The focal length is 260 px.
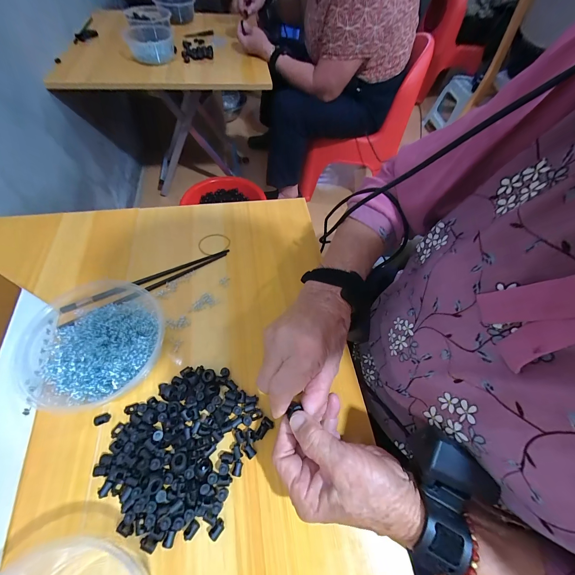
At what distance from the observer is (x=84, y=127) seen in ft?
2.782

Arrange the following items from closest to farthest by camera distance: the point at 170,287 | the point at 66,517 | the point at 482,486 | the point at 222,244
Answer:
the point at 482,486
the point at 66,517
the point at 170,287
the point at 222,244

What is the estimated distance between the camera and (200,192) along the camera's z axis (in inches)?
44.61

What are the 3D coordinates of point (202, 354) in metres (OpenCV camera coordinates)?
(-0.108, 0.085, 0.329)

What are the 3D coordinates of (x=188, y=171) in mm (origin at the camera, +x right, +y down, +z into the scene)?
(-505, -593, 1324)

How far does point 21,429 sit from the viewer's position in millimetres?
269

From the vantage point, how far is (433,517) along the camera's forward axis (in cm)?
19.6

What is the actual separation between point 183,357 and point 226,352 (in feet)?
0.174

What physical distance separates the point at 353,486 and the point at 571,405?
155mm

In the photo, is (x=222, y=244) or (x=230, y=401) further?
(x=222, y=244)

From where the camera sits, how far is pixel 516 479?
197mm

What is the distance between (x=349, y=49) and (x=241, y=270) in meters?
0.713

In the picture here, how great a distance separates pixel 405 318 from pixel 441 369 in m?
0.068

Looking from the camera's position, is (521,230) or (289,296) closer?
(521,230)

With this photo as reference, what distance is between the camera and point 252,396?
307mm

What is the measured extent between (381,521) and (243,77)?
3.159ft

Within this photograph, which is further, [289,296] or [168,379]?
[289,296]

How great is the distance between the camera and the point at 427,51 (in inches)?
32.86

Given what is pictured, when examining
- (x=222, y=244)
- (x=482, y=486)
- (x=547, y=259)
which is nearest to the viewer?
(x=547, y=259)

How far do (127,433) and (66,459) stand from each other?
0.064 metres

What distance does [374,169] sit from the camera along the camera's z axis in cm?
109.1

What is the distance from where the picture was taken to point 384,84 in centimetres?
83.6

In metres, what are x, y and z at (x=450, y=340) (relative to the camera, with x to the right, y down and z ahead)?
(0.158, 0.051, 0.251)
